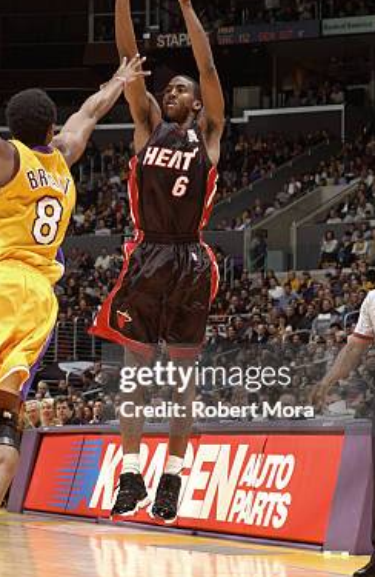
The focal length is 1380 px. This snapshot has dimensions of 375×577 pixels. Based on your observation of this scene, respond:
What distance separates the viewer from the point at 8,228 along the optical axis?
21.2ft

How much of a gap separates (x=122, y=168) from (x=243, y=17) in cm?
601

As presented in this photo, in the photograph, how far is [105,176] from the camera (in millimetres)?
36649

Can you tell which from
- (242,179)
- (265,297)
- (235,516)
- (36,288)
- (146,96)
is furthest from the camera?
(242,179)

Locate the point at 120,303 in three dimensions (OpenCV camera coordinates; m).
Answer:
(-0.40, 0.09, 8.25)

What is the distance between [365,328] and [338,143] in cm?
2755

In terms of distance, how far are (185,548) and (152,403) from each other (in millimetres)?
1281

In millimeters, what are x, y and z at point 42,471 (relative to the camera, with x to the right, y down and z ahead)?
(-1807, 2273, 17285)

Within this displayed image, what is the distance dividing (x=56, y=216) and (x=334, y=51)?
35.6 meters

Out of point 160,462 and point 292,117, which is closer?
point 160,462

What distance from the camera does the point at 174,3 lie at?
4174 cm

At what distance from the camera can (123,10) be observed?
778 cm

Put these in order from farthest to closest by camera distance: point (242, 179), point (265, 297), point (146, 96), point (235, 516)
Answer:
point (242, 179), point (265, 297), point (235, 516), point (146, 96)

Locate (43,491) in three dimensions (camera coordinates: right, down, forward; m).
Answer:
(-1.75, 2.47, 16.97)

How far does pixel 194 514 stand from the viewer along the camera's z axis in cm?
1373

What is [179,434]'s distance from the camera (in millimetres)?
8135

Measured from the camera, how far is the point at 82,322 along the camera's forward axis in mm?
25396

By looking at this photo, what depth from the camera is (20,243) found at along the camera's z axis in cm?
649

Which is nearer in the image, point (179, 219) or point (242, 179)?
point (179, 219)

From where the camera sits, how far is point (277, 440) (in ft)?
41.6

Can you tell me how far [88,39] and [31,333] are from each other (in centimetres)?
3850

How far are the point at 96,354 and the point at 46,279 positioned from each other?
48.6ft

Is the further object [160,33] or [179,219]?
[160,33]
